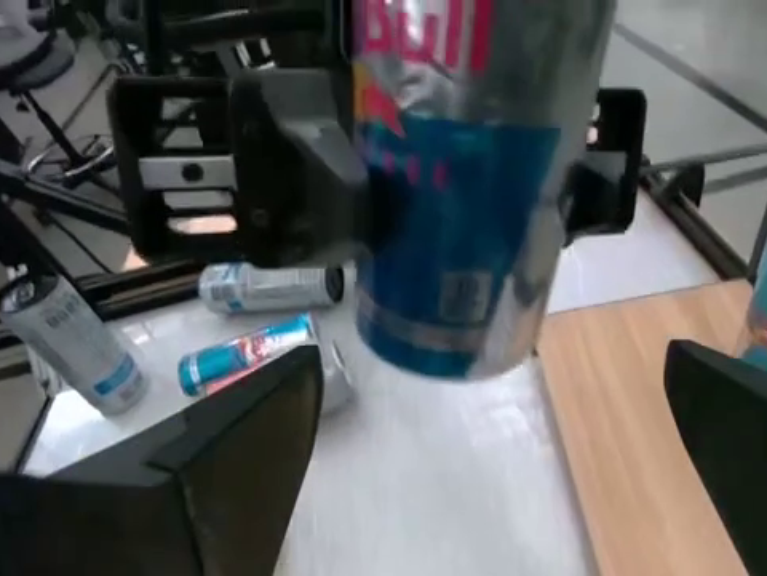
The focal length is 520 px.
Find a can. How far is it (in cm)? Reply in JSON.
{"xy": [42, 309], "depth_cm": 44.1}
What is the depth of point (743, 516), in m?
0.085
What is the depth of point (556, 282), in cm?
56.5
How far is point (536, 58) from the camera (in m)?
0.097
